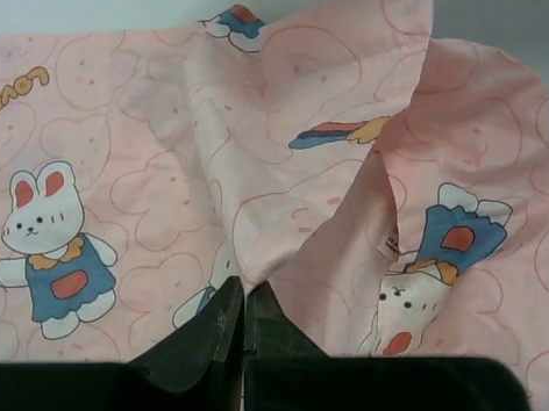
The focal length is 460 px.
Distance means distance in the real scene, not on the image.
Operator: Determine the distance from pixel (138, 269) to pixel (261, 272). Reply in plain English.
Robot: That's roughly 18.2cm.
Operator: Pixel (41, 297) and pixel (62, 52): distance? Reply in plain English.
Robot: Estimated: 19.3cm.
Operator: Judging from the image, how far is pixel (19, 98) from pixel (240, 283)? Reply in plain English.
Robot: Looks like 30.7cm.
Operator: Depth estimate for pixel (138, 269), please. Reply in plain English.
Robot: Depth: 29.9cm.
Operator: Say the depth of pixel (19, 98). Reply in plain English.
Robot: Pixel (19, 98) sits about 34.6cm away.
